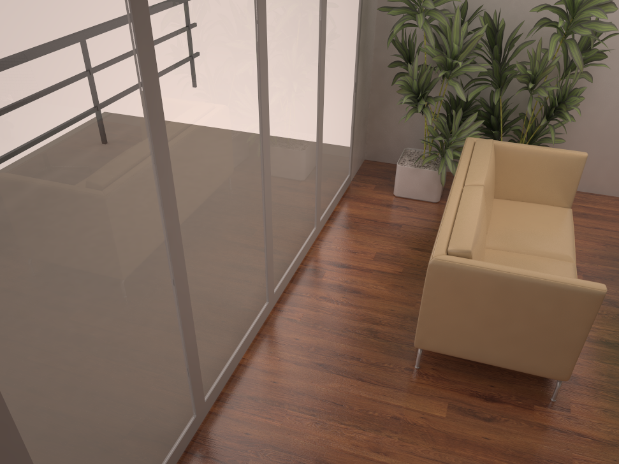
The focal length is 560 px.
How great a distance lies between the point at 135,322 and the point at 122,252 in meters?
0.32

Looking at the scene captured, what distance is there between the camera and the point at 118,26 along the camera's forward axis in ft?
5.96

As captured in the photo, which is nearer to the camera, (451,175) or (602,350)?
(602,350)

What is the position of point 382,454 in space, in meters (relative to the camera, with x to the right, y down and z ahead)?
(0.38, 1.15, 2.82)

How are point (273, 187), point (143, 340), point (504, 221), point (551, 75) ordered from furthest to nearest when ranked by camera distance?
1. point (551, 75)
2. point (504, 221)
3. point (273, 187)
4. point (143, 340)

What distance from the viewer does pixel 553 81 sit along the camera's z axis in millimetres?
5033

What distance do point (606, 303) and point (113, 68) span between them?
3571 mm

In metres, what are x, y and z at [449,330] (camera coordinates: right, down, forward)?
(0.78, 0.55, 3.14)

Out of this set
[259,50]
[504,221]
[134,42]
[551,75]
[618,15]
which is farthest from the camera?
[551,75]

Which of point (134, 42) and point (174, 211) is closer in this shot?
point (134, 42)

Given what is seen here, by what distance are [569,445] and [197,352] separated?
2.01 meters

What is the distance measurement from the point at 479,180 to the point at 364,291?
108 cm

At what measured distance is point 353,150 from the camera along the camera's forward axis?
5366 mm

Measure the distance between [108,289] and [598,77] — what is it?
4545 millimetres

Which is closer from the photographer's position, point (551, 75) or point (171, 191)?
point (171, 191)

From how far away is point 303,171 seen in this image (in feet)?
12.9

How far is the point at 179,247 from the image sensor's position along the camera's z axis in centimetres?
240

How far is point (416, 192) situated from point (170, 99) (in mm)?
3353

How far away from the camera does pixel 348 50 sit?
4516 millimetres

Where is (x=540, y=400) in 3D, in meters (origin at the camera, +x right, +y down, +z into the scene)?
(1.32, 0.96, 3.16)

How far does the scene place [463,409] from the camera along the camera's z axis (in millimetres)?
3091

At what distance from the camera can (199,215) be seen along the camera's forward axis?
2547 mm

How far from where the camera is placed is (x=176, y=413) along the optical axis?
8.68ft
